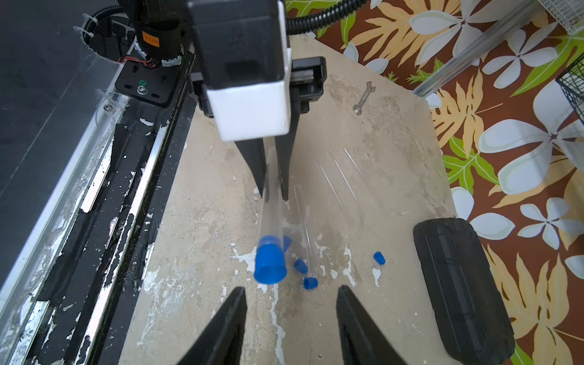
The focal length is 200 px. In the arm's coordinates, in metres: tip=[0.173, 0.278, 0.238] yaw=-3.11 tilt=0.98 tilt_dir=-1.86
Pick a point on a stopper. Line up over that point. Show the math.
Stopper: at (270, 264)
Spot straight below the gripper: (220, 289)
Gap right in the picture ≈ -0.012 m (measured in the arm's xy plane; from this camera angle, the point appears right of the landing spot)
Gap up in the picture ≈ 0.013 m
Picture right, in the arm's axes = (cos(yaw), sin(yaw)) = (cos(-3.11), sin(-3.11)) = (-1.000, -0.032)
Picture up, in the arm's axes = (-sin(yaw), cos(yaw)) = (0.032, -1.000)
Move = gap right × picture right + gap up × picture up = -0.012 × (-1.000, -0.032) + 0.013 × (0.032, -1.000) = (0.012, -0.013) m
Target = tip + move = (0.173, 0.278) + (0.012, -0.013) = (0.185, 0.265) m
Length of the move = √(0.012² + (-0.013)²) = 0.018 m
Already lined up (within 0.02 m)? 0.018 < 0.02, so yes
